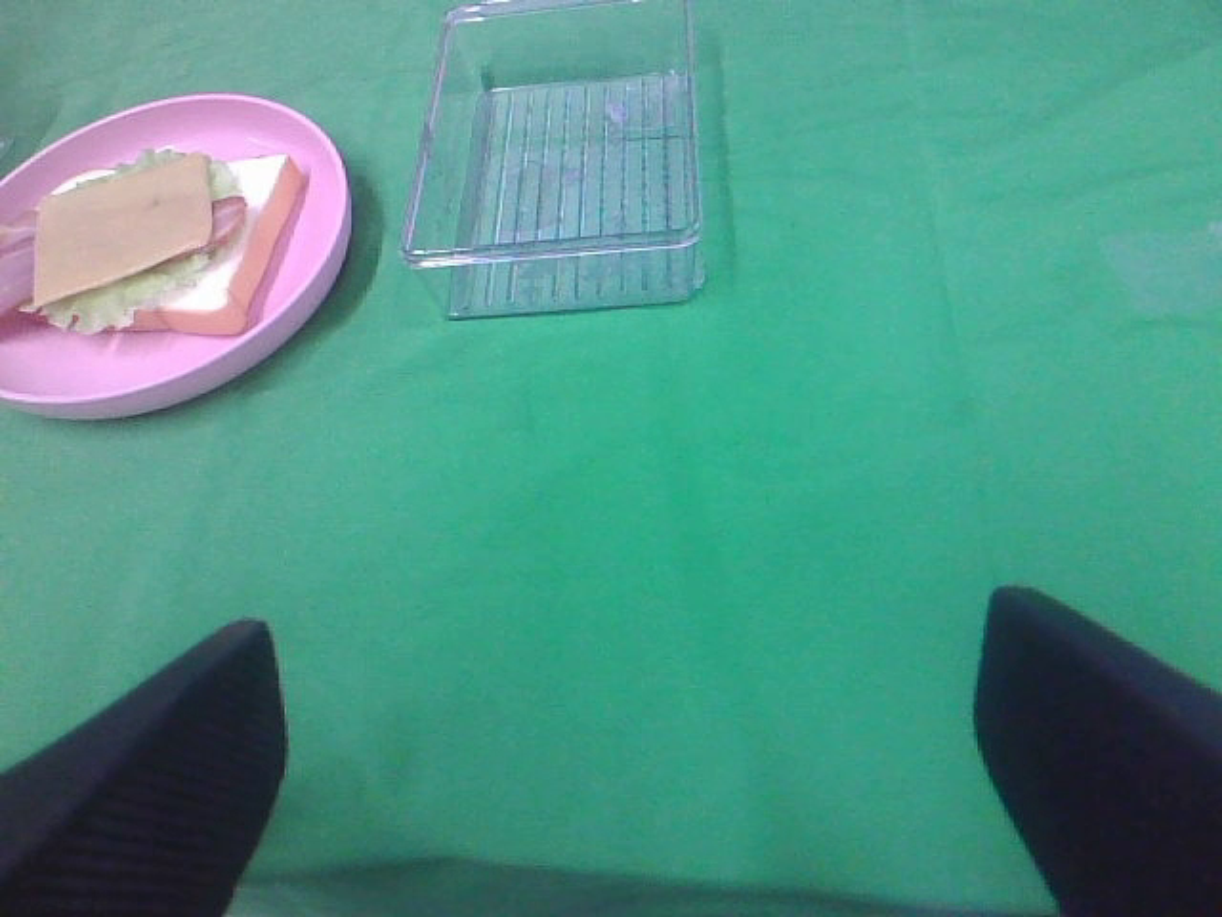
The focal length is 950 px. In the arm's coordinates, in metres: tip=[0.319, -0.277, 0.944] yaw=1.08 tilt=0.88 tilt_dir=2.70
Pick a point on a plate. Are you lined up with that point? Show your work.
Plate: at (58, 373)
Spot straight below the gripper: (639, 850)
Gap right in the image ~ -0.265 m
Gap up in the image ~ 0.210 m
Image right, in the arm's axes = (cos(yaw), sin(yaw)) = (cos(1.08), sin(1.08)) = (0.471, 0.882)
Image up, in the arm's axes = (-sin(yaw), cos(yaw)) = (-0.882, 0.471)
Move = gap right * image right + gap up * image up = -0.265 * (0.471, 0.882) + 0.210 * (-0.882, 0.471) = (-0.310, -0.135) m
Target = tip + move = (0.319, -0.277) + (-0.310, -0.135) = (0.009, -0.412) m
Distance to move = sqrt((-0.310)**2 + (-0.135)**2) = 0.338 m
Lined up (within 0.02 m)? 0.338 >= 0.02, so no
